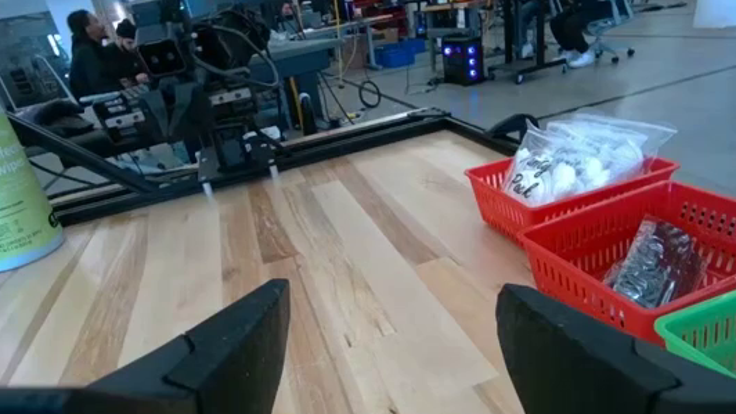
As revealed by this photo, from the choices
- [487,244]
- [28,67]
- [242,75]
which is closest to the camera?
[487,244]

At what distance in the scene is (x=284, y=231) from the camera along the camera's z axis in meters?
0.53

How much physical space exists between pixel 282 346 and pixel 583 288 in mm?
251

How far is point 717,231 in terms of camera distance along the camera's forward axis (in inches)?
13.86

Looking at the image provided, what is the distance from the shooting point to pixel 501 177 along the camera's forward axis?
18.31 inches

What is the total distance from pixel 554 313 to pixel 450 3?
5.34 meters

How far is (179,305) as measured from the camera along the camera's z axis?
1.386ft

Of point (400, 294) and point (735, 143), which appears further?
point (735, 143)

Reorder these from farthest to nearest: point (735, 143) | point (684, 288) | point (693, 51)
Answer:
point (693, 51), point (735, 143), point (684, 288)

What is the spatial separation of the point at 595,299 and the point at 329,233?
0.968ft

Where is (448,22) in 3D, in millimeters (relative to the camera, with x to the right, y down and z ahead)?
(904, -2068, 5149)

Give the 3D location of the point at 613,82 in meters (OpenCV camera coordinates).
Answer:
(2.276, -1.153, 4.276)

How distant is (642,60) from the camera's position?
4810 millimetres

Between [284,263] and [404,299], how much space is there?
14.7cm

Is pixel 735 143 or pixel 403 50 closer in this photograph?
pixel 735 143

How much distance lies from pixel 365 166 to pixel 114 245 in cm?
36.8

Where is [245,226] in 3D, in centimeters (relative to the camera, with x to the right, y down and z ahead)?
(-15.6, 2.5, 56.3)

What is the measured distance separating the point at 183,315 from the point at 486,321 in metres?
0.27

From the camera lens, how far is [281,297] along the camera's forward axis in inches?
3.71

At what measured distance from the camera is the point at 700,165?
252.7 centimetres

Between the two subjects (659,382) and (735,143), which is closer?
(659,382)

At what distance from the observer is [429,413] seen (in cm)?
27.2

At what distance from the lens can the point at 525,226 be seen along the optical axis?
1.281 feet
